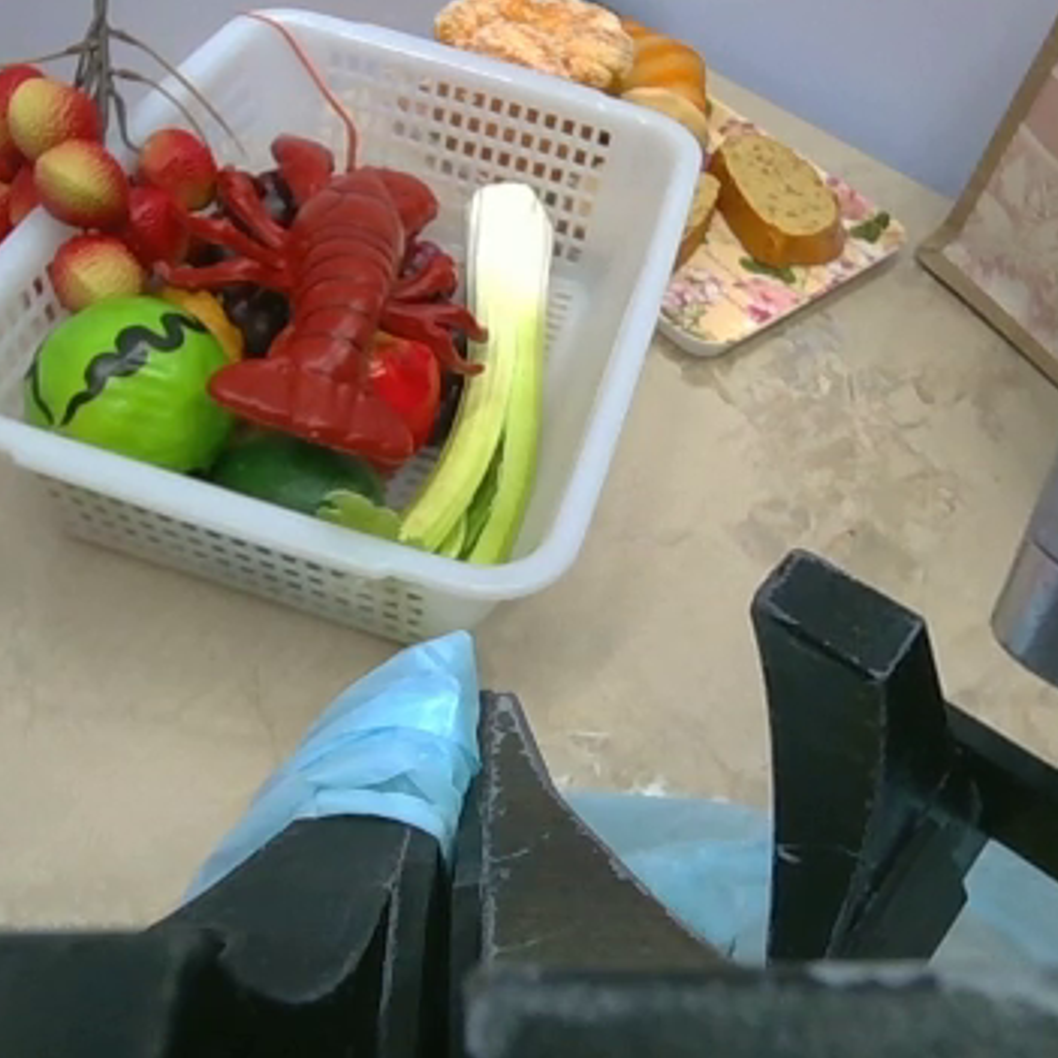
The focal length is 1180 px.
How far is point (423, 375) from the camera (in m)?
0.525
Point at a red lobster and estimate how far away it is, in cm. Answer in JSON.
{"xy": [348, 239], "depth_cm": 50.0}
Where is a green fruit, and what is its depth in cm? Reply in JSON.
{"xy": [122, 372], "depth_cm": 43.7}
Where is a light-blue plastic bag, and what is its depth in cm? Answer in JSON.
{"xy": [387, 752], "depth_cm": 10.9}
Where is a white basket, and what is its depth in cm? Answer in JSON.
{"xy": [441, 116], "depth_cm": 65.4}
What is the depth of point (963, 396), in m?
0.689
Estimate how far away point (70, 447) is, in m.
0.419
